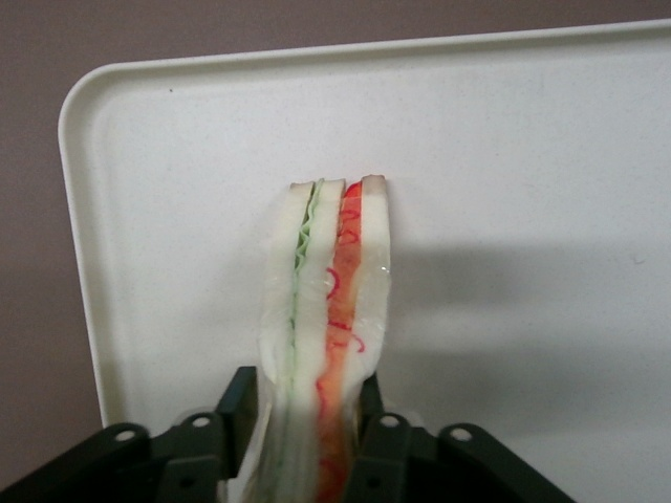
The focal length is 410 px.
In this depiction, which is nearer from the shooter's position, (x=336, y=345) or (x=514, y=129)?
(x=336, y=345)

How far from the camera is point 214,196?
20.6cm

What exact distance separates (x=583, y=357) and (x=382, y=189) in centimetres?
13.7

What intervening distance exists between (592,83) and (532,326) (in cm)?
12.0

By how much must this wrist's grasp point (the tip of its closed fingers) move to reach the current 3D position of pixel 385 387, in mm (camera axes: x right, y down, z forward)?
(37, 17, 53)

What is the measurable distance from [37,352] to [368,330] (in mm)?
201

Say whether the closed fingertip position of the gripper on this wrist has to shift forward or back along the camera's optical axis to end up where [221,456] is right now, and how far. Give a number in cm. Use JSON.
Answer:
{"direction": "back", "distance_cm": 5.9}

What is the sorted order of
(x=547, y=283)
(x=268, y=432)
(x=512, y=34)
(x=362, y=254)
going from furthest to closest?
(x=547, y=283) > (x=512, y=34) > (x=362, y=254) > (x=268, y=432)

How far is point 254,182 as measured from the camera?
0.670 feet

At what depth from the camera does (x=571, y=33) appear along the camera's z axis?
0.597 ft

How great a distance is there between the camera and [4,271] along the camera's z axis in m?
0.222

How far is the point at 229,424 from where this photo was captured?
0.122 meters

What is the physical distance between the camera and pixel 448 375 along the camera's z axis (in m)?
0.214

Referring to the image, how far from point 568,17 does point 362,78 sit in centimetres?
9.8

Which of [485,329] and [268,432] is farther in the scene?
[485,329]

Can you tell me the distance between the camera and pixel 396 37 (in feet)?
0.631

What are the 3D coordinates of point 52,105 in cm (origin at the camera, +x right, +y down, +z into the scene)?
(-14.7, -7.8, 20.8)

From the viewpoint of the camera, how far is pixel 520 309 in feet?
0.677

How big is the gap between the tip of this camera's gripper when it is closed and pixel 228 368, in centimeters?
7.4

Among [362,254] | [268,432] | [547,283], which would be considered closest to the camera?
[268,432]

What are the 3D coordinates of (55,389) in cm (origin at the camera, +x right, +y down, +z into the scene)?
(-16.2, 7.6, 23.0)

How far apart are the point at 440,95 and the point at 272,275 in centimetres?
11.8

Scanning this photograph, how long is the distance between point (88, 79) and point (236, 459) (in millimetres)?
185

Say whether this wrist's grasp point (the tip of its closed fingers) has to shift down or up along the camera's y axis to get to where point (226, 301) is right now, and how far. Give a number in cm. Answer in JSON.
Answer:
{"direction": "up", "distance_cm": 2.9}

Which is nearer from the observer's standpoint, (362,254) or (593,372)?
(362,254)

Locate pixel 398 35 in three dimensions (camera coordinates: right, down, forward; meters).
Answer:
(0.029, -0.105, 0.192)

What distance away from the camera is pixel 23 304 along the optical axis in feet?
0.736
